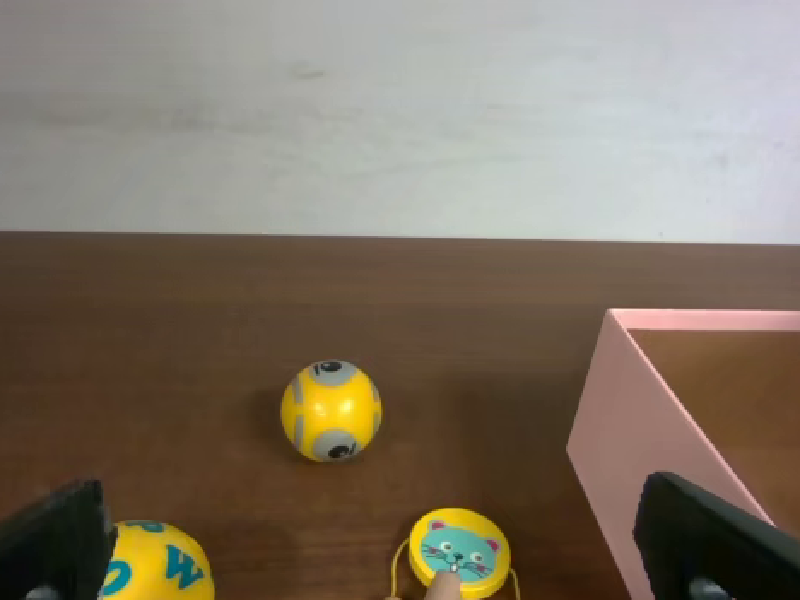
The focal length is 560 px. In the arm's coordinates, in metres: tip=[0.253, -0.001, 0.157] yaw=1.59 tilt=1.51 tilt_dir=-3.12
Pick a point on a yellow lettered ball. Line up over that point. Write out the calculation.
Yellow lettered ball: pixel (330, 409)
Going straight down, the gripper lands: below the picture
Error right in the picture ~ -0.022 m
Error up in the picture ~ 0.171 m
Picture right, in the arm's axes = (cos(yaw), sin(yaw)) = (cos(1.59), sin(1.59)) = (-0.019, 1.000)
Picture up, in the arm's axes = (-sin(yaw), cos(yaw)) = (-1.000, -0.019)
Move = error right * picture right + error up * picture up = -0.022 * (-0.019, 1.000) + 0.171 * (-1.000, -0.019) = (-0.171, -0.025) m
Target = tip + move = (0.253, -0.001) + (-0.171, -0.025) = (0.082, -0.026) m
Distance to move = sqrt((-0.171)**2 + (-0.025)**2) = 0.173 m
Already lined up (within 0.02 m)? 0.173 >= 0.02, so no
